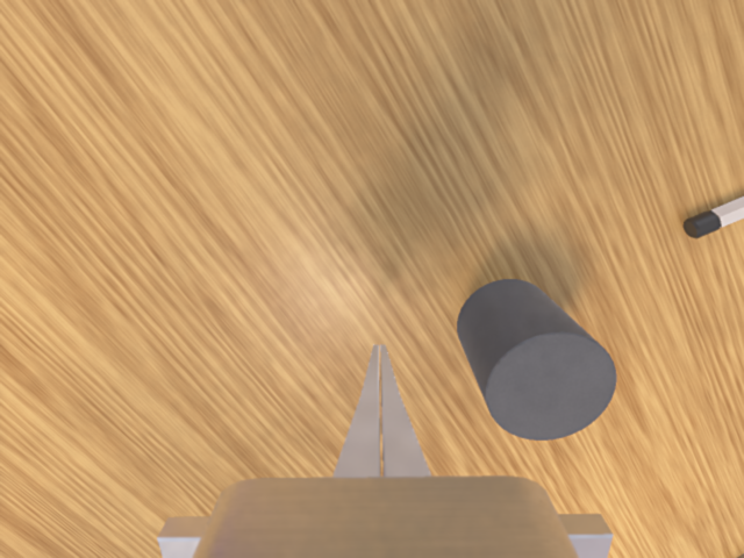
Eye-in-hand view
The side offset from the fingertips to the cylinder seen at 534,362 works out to 6.1cm right.
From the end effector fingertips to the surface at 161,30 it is 16.9cm.
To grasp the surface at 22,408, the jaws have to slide left.
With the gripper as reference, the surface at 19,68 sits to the left.
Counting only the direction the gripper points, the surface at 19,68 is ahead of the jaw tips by 3.3cm.
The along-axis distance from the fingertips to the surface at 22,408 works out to 3.6cm.
